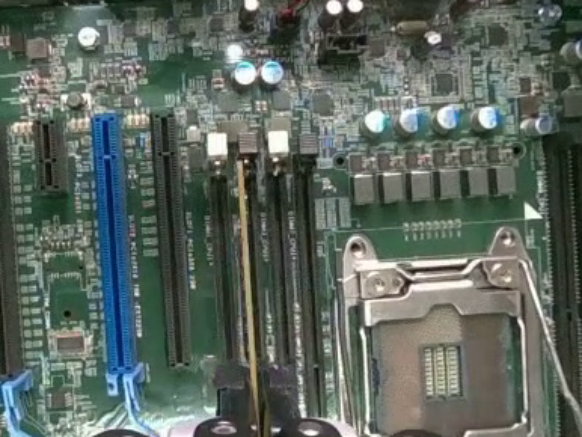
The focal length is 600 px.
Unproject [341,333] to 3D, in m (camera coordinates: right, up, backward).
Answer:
(0.018, -0.042, -0.220)

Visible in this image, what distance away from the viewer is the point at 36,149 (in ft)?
0.649

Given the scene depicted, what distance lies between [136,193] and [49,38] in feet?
0.213

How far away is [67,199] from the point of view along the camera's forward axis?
20.8 centimetres

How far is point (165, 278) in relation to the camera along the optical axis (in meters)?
0.212

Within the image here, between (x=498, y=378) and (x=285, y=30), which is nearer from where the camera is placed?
(x=285, y=30)

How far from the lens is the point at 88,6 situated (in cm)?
20.7

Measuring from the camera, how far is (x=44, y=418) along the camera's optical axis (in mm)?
209

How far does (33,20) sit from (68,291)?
0.327 ft

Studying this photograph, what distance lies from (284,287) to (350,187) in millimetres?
44

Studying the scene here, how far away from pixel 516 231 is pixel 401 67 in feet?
0.244

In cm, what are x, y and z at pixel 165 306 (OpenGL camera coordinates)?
(-4.6, -3.2, -21.3)

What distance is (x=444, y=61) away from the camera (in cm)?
22.6

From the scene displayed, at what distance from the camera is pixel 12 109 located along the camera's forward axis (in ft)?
0.669

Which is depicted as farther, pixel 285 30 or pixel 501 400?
pixel 501 400

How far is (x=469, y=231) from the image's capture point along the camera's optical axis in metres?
0.229
